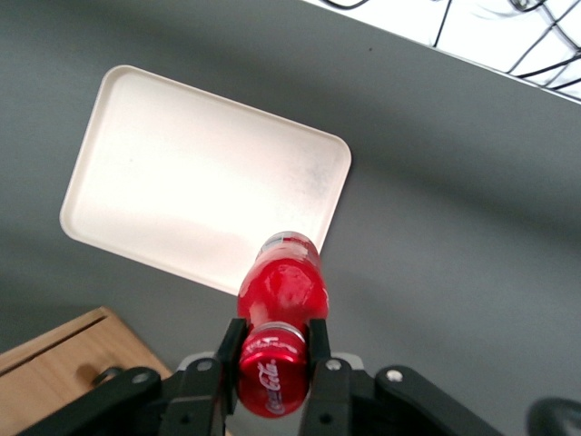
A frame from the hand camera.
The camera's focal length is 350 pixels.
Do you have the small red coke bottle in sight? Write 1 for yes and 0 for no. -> 1
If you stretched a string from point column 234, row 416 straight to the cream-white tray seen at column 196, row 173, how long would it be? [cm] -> 37.5
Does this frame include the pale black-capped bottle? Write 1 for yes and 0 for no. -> 0
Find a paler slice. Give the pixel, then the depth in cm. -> no paler slice in this image
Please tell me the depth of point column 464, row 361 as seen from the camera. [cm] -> 52.9
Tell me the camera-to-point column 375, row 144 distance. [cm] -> 51.8
